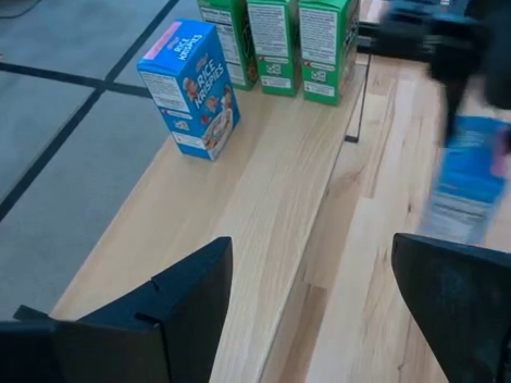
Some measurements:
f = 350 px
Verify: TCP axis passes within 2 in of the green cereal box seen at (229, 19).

Nope

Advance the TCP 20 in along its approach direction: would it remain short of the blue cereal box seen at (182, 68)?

Nope

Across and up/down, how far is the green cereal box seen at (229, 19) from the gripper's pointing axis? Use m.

0.061 m to the left / 0.098 m up

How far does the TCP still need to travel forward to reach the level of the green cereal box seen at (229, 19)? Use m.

0.305 m

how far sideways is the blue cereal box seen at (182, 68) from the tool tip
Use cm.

9.1 cm to the left

